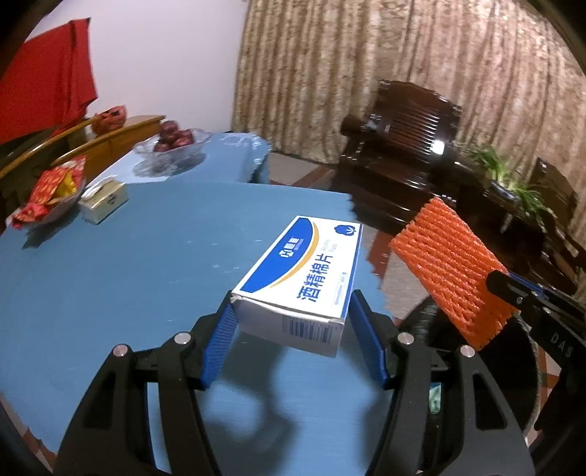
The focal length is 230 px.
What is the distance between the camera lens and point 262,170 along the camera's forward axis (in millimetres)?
1096

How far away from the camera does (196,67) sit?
1.489 meters

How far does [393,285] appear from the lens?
1.025 m

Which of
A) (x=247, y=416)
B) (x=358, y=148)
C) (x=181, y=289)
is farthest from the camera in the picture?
(x=358, y=148)

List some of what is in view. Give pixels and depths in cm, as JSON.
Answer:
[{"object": "blue table", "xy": [128, 275], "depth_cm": 29.8}, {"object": "tissue box", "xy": [104, 200], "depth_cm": 37.9}]

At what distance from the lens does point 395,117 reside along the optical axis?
57.74 inches

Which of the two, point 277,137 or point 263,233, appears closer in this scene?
point 263,233

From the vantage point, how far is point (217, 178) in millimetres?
585

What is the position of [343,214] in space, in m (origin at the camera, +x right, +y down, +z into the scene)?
(0.108, -0.058, 0.496)

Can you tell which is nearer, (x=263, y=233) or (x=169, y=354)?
(x=169, y=354)

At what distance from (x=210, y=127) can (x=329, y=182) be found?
1.416m

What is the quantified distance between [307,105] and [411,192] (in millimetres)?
1409

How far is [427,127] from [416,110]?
16.6cm

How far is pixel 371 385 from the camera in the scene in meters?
0.222

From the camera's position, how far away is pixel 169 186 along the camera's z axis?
509 mm

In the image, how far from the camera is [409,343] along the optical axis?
6.9cm

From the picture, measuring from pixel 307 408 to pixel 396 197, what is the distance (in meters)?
1.251

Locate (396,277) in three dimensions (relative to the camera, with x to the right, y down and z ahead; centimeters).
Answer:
(51.9, 18.7, 106.5)
